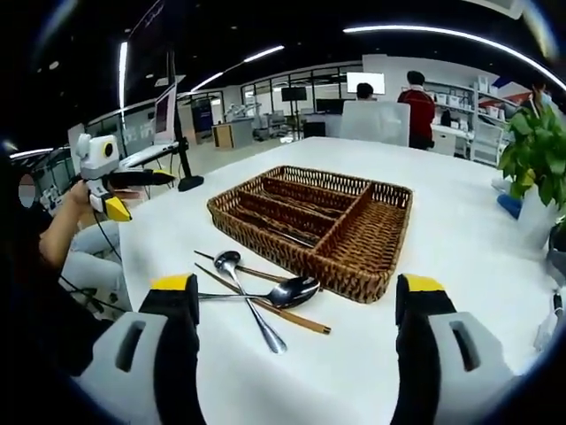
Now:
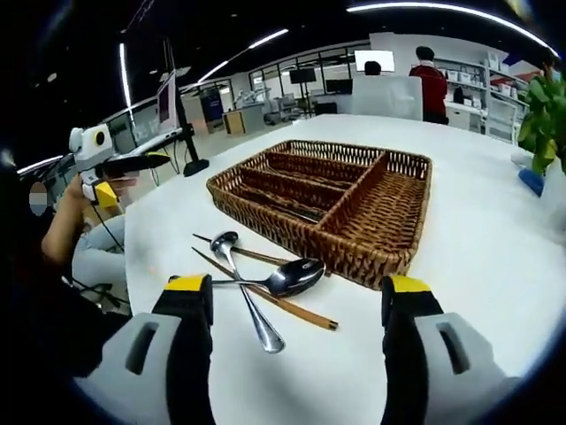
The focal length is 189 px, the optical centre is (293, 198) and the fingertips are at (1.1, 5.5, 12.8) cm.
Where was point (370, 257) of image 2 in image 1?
[356, 276]
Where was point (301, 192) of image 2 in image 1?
[295, 218]
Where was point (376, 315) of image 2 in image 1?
[361, 322]
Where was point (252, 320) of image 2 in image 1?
[259, 328]
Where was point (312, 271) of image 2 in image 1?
[309, 287]
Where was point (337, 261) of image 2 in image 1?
[329, 279]
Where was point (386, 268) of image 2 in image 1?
[368, 285]
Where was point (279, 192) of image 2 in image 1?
[275, 216]
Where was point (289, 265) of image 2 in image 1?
[288, 282]
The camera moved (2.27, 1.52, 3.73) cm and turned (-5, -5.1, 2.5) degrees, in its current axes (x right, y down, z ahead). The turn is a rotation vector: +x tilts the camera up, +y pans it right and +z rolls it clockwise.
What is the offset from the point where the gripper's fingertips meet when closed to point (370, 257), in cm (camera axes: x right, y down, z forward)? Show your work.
In image 1: (356, 276)
Lens distortion: small
Corrected for the turn = (356, 276) rotated by (5, 5.1, -2.5) degrees = (376, 256)
Disparity in x = 376 - 370 = 6 px, too small to triangulate
Estimated depth ≈ 14.2 cm
Right of the camera ≈ 6.4 cm
Down from the camera ≈ 4.9 cm
Offset = (right, down, depth) - fingertips = (6.4, 4.9, 14.2) - (1.1, 5.5, 12.8) = (5.3, -0.6, 1.4) cm
Would closing now pinch that exact spot? no
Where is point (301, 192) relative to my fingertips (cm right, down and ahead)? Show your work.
In image 1: (295, 218)
Lens distortion: too large to triangulate
Estimated depth ≈ 29.2 cm
Right of the camera = (x - centre x) * depth / focal length = (301 - 293) * 29.2 / 189 = 1.2 cm
Down from the camera = (y - centre y) * depth / focal length = (192 - 198) * 29.2 / 189 = -0.9 cm
Offset = (right, down, depth) - fingertips = (1.2, -0.9, 29.2) - (1.1, 5.5, 12.8) = (0.1, -6.4, 16.4) cm
Would closing now pinch that exact spot? no
